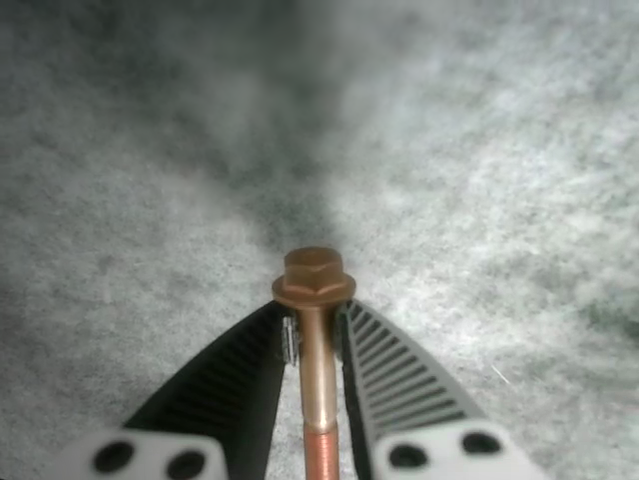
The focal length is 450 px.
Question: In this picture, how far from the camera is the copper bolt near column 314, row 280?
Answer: 116mm

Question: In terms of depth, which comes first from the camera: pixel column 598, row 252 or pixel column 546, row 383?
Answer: pixel column 598, row 252

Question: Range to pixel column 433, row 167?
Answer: 122mm

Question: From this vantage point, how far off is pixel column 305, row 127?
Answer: 118mm

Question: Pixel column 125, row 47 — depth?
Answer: 111mm

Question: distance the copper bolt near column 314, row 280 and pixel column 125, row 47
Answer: 74mm

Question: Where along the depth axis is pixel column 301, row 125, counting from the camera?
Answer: 118mm

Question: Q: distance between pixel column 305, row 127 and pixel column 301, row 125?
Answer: 1mm

